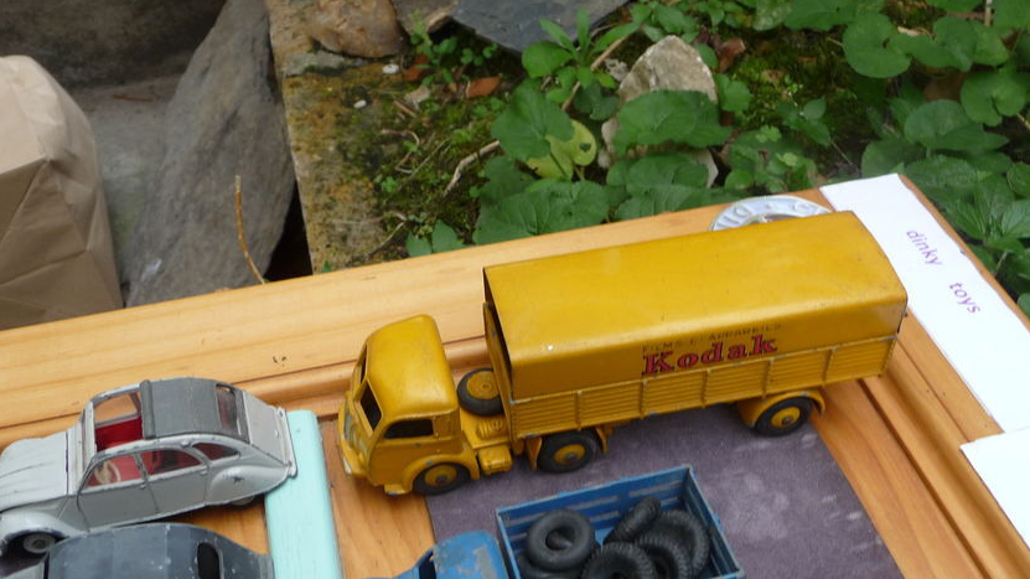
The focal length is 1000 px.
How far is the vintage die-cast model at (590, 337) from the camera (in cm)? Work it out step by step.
Opposite edges: (343, 398), (905, 305)
Physical size ≈ 17.0 cm
Size in the image = √((905 - 343)² + (398 - 305)²) = 570 px
Depth = focal length × physical size / size in the image = 1000 × 17.0 / 570 = 29.8 cm
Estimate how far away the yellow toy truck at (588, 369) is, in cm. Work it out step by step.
Opposite edges: (341, 405), (905, 308)
Physical size ≈ 17.1 cm
Size in the image = √((905 - 341)² + (405 - 308)²) = 572 px
Depth = focal length × physical size / size in the image = 1000 × 17.1 / 572 = 29.9 cm
